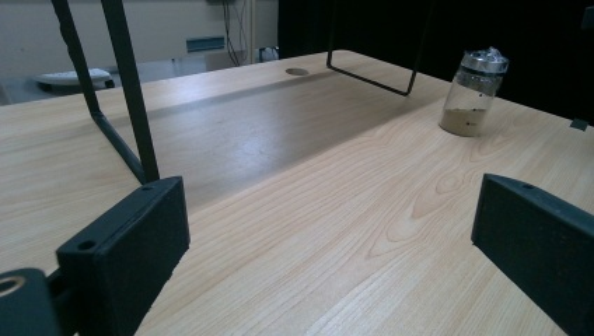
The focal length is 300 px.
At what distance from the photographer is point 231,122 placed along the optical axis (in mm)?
482

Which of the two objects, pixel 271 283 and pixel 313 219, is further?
pixel 313 219

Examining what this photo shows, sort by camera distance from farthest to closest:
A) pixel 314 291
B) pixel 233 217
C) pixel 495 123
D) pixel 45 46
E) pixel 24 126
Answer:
pixel 45 46
pixel 495 123
pixel 24 126
pixel 233 217
pixel 314 291

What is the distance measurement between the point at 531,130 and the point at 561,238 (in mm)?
582

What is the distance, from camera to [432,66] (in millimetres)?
1164

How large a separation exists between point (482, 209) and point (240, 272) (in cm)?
20.5

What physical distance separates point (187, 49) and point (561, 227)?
1.826 m

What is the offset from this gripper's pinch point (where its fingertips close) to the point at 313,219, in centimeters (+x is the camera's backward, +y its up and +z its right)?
(-20.1, -4.6, 0.7)

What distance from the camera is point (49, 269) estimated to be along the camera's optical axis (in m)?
0.241

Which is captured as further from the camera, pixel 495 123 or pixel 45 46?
pixel 45 46

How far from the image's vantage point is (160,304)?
0.223 metres

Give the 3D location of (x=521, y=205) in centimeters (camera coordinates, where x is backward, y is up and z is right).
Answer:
(-8.0, -1.0, 6.0)

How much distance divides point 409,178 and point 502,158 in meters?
0.168

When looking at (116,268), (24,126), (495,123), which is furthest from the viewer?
(495,123)

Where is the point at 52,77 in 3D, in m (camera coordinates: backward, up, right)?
(-1.773, 0.531, -1.434)

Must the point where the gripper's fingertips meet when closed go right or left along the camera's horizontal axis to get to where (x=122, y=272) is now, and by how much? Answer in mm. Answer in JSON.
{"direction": "left", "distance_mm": 47}

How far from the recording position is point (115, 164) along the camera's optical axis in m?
0.367

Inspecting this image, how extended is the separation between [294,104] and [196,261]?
0.368m

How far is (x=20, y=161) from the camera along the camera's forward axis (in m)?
0.356

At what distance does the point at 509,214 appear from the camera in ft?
0.276

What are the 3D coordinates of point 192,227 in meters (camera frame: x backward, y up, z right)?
(-0.291, -0.057, -0.099)

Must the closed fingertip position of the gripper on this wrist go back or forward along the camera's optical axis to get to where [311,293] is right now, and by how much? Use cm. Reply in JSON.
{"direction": "forward", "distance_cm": 13.0}

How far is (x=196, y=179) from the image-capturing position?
35.4 cm

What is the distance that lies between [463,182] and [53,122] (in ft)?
1.891

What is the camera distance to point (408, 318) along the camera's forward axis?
23.0cm

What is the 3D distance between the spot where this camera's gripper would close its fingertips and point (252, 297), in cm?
16.1
